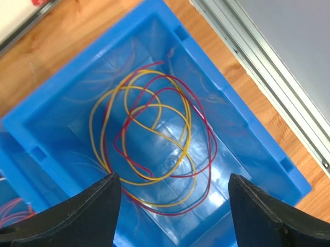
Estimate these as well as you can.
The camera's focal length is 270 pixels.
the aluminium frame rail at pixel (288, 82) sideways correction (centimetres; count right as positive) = +15.6
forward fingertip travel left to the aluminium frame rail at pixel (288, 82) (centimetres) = 22.7
